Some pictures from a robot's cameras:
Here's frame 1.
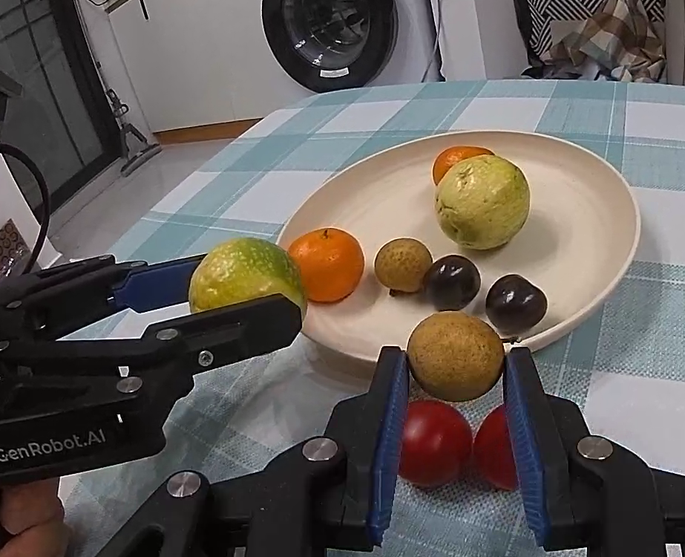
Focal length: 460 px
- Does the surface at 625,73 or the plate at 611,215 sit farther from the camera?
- The surface at 625,73
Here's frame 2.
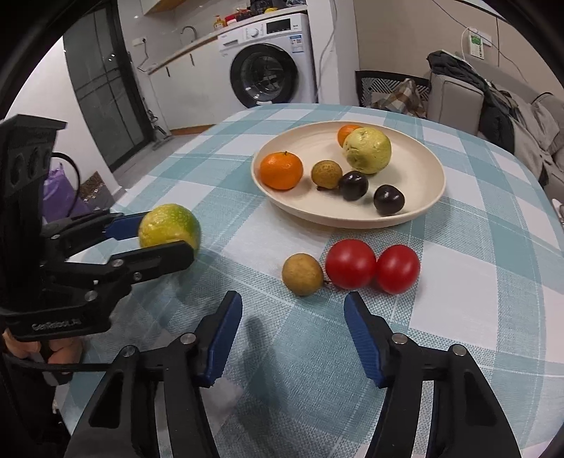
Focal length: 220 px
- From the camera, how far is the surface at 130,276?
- About 93 millimeters
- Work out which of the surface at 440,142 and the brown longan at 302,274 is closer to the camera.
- The brown longan at 302,274
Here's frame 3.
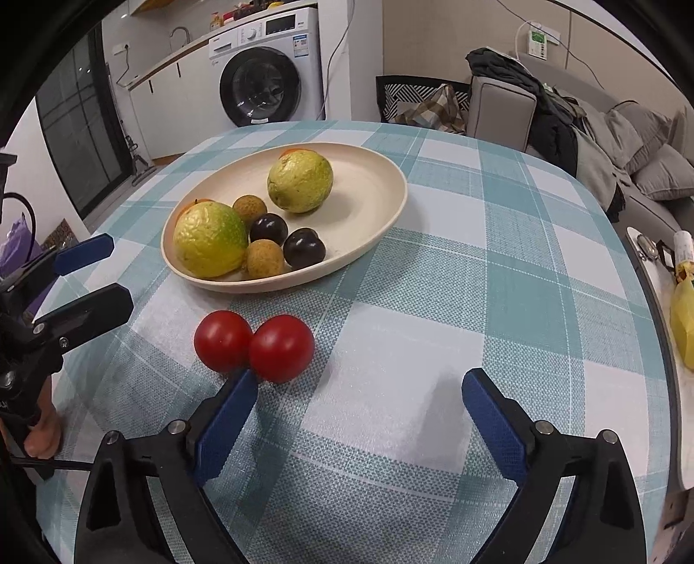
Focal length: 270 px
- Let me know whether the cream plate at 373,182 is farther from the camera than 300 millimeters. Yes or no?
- No
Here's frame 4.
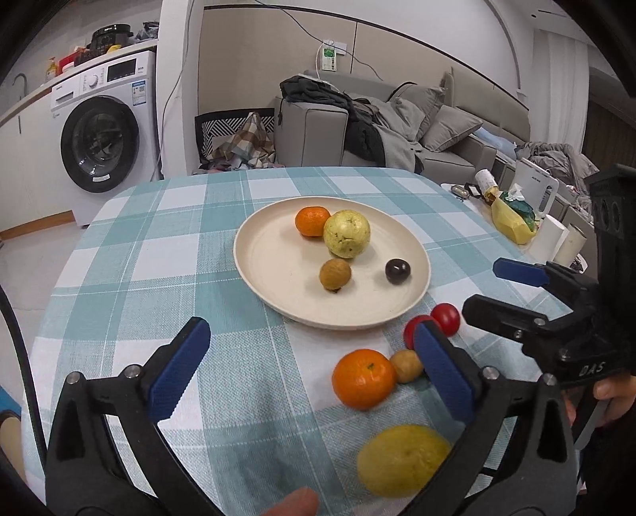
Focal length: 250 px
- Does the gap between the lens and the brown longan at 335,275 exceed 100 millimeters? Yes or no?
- Yes
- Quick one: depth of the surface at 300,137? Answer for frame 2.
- About 256 millimeters
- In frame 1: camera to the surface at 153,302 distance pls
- About 191 millimeters
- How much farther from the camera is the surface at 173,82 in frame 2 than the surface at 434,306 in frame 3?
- 1187 millimeters
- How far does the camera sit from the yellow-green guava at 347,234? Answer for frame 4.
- About 227 millimeters
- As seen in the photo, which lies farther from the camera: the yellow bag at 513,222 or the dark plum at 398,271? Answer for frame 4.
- The yellow bag
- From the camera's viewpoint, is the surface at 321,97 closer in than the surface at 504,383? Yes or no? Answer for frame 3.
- No
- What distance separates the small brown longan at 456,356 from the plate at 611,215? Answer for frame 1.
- About 152 millimeters
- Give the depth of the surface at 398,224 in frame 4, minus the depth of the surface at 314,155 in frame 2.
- 42 millimeters
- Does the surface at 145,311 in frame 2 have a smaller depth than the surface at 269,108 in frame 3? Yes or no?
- Yes
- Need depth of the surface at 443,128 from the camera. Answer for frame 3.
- About 1145 millimeters
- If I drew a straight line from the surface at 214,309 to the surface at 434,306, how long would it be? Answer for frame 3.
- About 134 millimeters
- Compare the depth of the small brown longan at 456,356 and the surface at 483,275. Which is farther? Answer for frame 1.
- The surface at 483,275
